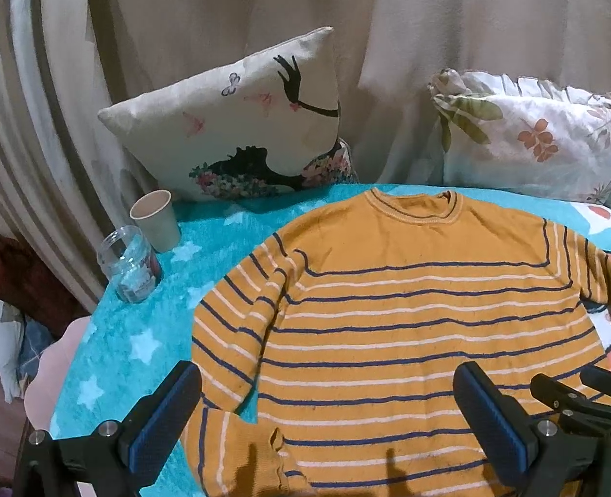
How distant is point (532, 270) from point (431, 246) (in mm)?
149

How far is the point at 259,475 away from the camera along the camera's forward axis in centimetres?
18.6

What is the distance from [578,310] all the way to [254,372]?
0.41 metres

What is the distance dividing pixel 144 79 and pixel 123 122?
0.11 metres

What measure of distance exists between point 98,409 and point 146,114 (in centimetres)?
40.2

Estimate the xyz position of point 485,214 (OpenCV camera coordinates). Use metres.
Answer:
(0.269, -0.057, 0.391)

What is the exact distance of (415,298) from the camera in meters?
0.32

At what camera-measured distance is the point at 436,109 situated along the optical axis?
16.57 inches

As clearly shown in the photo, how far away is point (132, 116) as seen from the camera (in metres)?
0.36

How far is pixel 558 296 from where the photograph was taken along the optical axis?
0.914ft

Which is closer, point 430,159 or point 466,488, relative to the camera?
point 466,488

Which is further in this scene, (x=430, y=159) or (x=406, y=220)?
(x=430, y=159)

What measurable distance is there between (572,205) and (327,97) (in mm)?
492

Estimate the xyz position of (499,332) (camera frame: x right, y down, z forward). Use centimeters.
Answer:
(21.2, 8.9, 26.8)

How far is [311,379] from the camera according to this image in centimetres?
27.5

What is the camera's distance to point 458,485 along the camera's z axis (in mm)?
166

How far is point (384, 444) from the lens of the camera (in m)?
0.21

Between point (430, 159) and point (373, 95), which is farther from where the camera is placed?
point (430, 159)

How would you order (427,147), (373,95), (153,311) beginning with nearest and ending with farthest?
1. (153,311)
2. (373,95)
3. (427,147)

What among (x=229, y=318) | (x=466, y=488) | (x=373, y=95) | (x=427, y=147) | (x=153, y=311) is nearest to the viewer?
(x=466, y=488)

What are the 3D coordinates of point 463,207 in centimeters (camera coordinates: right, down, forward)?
(23.8, -6.6, 40.7)

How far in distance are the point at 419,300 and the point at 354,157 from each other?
314 mm

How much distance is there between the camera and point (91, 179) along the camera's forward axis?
1.418 ft
